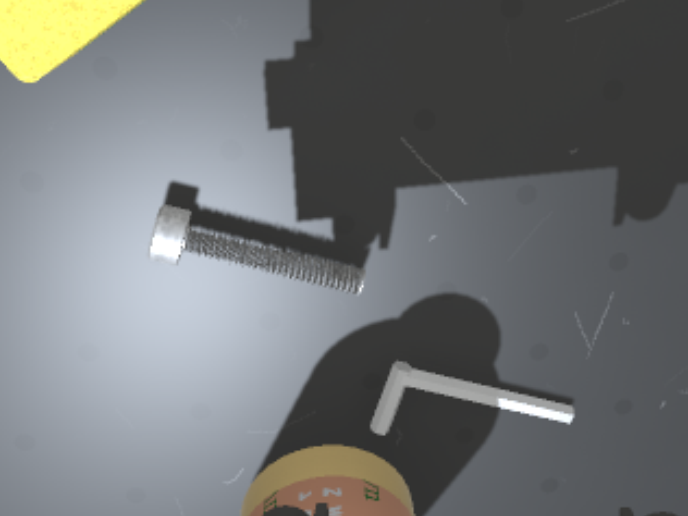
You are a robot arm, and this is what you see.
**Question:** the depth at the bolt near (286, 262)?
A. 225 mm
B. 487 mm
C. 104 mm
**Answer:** A.

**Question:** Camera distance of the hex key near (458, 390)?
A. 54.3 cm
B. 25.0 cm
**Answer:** B.

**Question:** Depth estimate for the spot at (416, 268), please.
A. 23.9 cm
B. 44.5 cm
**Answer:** A.

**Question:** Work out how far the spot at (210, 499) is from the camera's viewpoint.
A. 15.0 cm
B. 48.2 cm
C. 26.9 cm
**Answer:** C.

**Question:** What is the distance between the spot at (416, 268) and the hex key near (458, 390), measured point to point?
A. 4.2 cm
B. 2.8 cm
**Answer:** A.

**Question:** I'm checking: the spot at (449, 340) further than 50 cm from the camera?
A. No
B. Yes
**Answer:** A.

